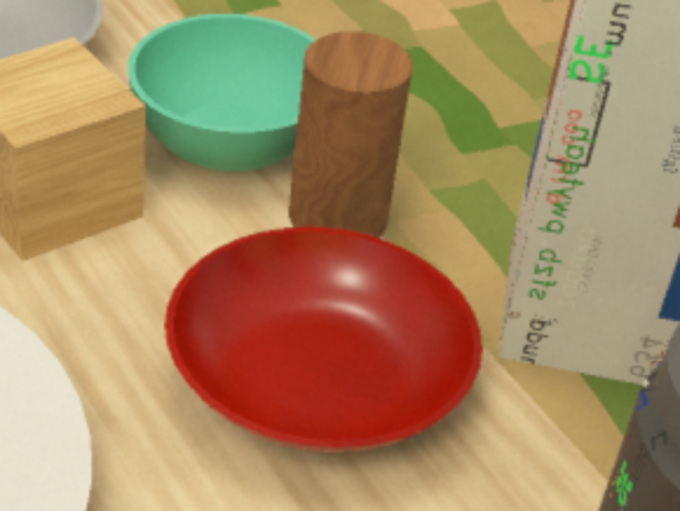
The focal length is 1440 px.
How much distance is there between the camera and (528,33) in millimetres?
715

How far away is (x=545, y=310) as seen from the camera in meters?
0.521

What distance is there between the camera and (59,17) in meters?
0.666

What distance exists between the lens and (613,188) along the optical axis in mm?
483

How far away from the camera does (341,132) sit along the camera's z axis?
1.760 ft

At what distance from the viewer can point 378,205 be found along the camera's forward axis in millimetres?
565

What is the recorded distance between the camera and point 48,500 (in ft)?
1.458
